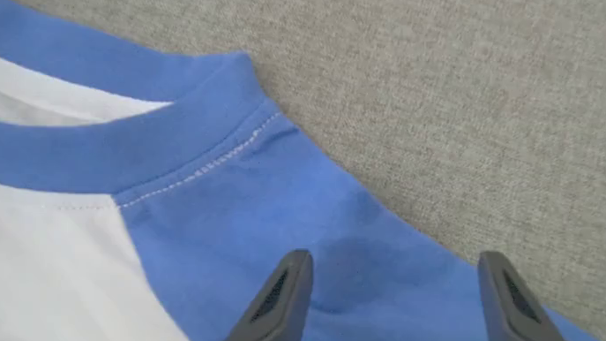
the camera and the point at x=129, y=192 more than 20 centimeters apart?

no

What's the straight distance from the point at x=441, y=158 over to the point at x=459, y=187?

about 1.1 centimeters

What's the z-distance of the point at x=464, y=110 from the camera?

about 13.2 centimeters

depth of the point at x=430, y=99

about 13.5 centimeters

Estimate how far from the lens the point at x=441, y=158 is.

about 12.8 centimeters

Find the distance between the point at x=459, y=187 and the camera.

about 12.4 centimeters

